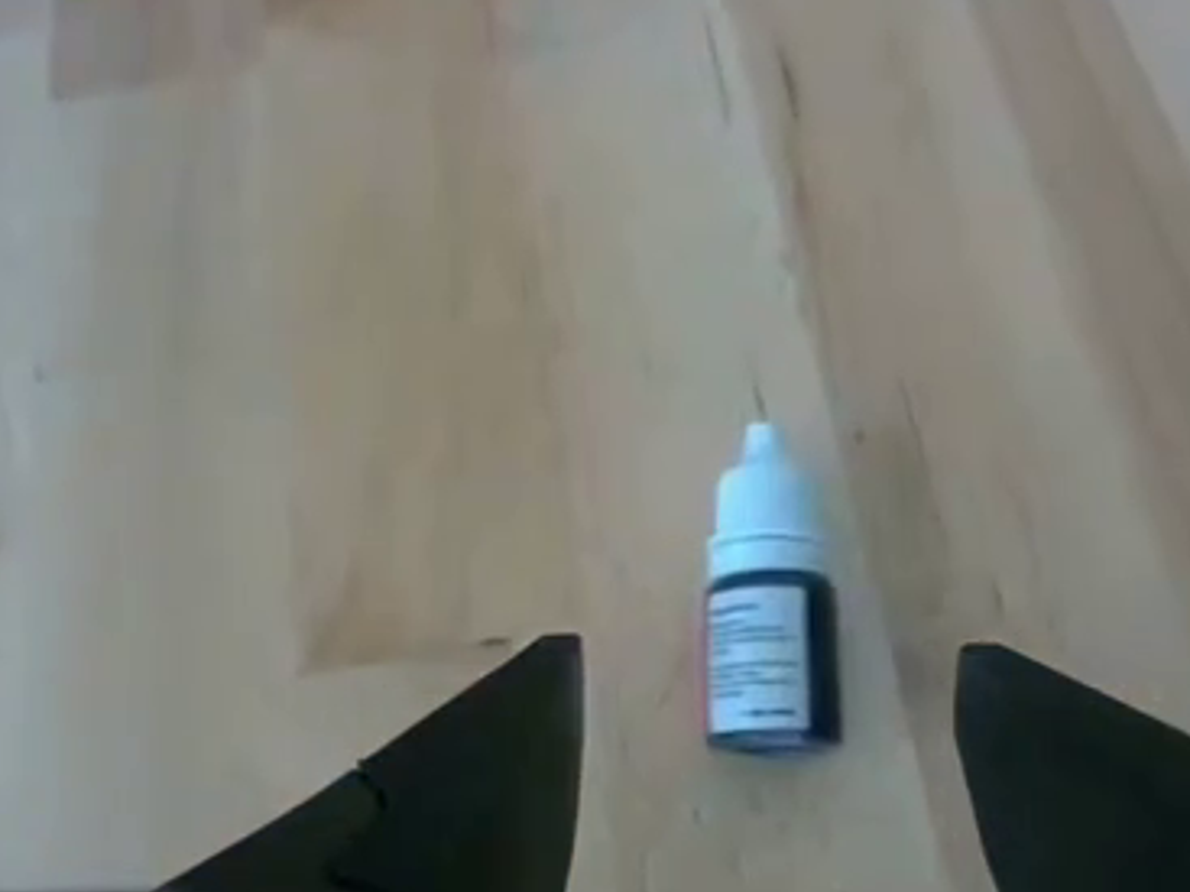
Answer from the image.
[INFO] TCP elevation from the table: 4.8 cm
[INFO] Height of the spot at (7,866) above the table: 0.0 cm
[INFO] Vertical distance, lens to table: 15.8 cm
